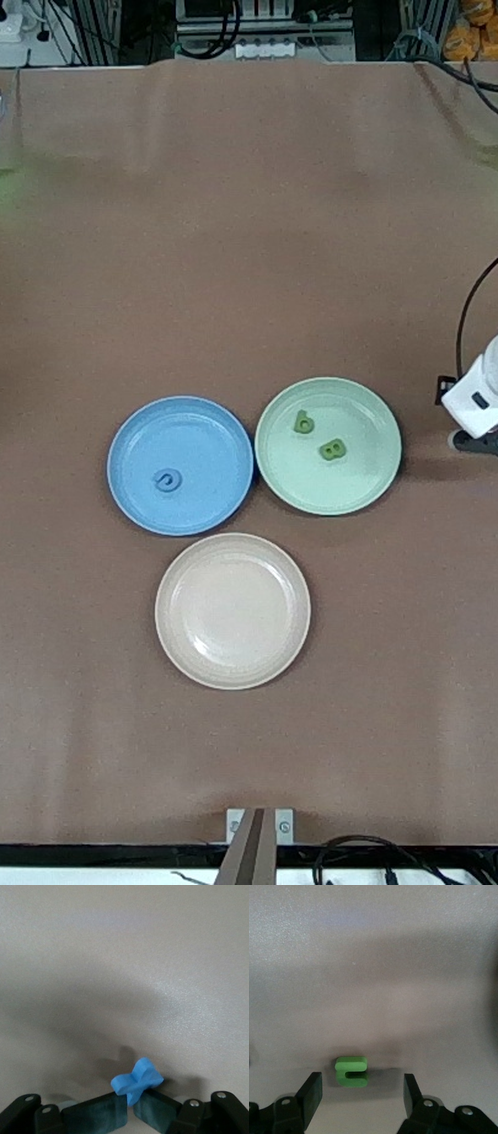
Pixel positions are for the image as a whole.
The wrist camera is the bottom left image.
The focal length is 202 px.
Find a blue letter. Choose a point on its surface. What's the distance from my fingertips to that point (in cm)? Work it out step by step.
Where the fingertips would meet: at (133, 1083), depth ≈ 16.4 cm
Blue letter: at (136, 1080), depth ≈ 12.0 cm
Ahead = object depth - fingertip depth = 12.0 - 16.4 = -4.4 cm
Right of the fingertips ≈ 0.5 cm
Down from the fingertips ≈ -1.8 cm
Straight-line distance = sqrt(ahead^2 + right^2 + down^2) = sqrt((-4.4)^2 + 0.5^2 + (-1.8)^2) = 4.8 cm
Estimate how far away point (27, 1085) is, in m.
0.128
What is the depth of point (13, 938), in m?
0.125
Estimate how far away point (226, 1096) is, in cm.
10.8
